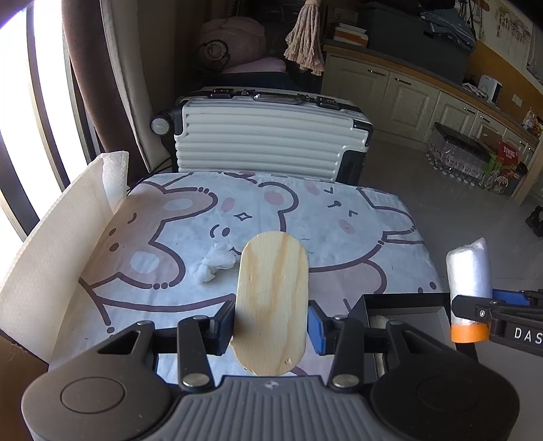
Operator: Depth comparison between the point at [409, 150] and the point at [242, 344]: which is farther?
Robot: the point at [409, 150]
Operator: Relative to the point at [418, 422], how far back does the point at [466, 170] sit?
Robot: 108.5 centimeters
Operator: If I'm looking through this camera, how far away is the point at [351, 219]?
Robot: 55.0 centimeters
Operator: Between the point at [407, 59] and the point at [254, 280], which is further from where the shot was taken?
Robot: the point at [407, 59]
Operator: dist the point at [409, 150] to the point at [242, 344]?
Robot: 163.3 centimeters
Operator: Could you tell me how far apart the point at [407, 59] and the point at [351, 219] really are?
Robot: 135.2 centimeters
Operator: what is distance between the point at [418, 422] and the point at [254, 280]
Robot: 11.7 centimeters
